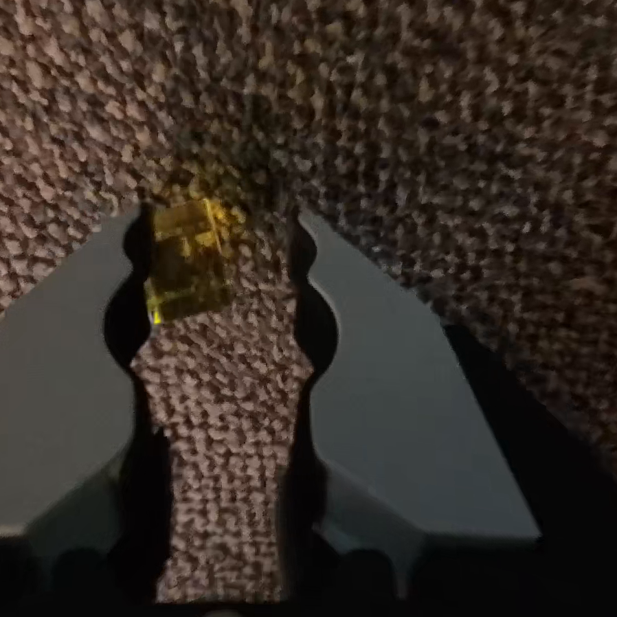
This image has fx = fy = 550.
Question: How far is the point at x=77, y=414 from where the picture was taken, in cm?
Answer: 7.5

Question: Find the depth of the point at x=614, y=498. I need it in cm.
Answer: 7.6

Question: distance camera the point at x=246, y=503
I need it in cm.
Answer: 22.9

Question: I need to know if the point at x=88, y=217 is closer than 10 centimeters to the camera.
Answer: No.

